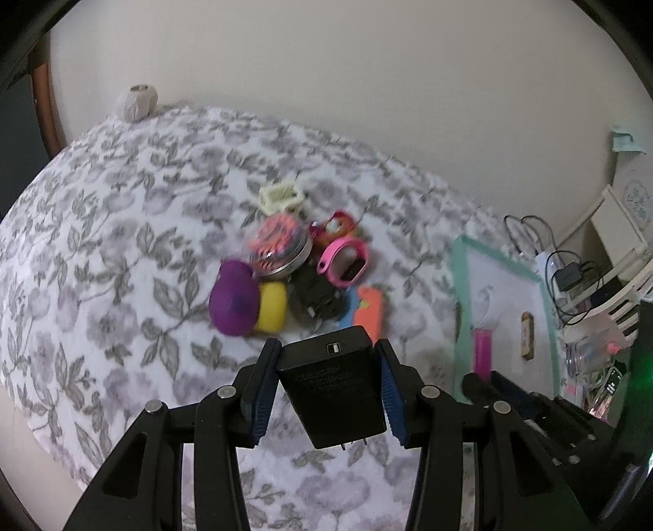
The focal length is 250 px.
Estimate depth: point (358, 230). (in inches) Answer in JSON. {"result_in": 13.0}
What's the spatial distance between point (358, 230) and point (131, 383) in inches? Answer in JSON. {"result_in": 12.8}
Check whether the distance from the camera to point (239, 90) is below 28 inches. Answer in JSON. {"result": true}
